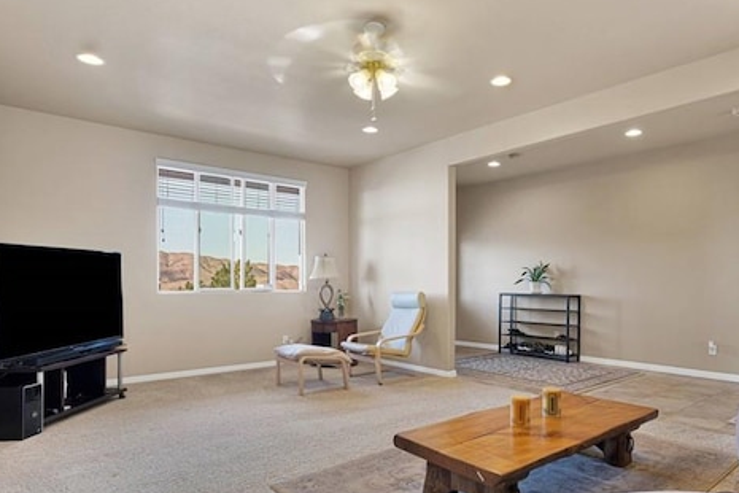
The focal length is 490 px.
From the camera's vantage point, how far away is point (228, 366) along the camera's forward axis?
226 inches

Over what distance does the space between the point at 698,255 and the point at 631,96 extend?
8.12 feet

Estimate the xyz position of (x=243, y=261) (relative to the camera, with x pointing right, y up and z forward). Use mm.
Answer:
(-1461, -193, 5982)

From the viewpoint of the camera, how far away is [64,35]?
337cm

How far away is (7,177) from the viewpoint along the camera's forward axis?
4720mm

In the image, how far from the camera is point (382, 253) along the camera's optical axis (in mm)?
6238

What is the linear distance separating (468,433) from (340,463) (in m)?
0.84

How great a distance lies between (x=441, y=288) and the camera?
5.36m

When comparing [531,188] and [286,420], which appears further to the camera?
[531,188]

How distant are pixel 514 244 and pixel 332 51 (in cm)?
442

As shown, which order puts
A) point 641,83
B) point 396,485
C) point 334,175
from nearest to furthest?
point 396,485
point 641,83
point 334,175

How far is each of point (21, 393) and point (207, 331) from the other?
227 centimetres

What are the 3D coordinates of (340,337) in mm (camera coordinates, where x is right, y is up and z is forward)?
(-329, -1120, 5936)

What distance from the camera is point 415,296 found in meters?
5.38

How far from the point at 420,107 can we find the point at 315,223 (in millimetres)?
2597

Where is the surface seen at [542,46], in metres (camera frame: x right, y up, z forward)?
(1.15, 1.32, 3.19)

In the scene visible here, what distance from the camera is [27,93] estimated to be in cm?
440

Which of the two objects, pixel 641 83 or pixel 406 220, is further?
pixel 406 220

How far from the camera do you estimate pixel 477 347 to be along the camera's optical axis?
285 inches

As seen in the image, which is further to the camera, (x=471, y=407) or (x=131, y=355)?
(x=131, y=355)

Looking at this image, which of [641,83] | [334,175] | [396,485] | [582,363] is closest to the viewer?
[396,485]

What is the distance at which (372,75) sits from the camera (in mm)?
3407

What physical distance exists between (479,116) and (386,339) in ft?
7.87
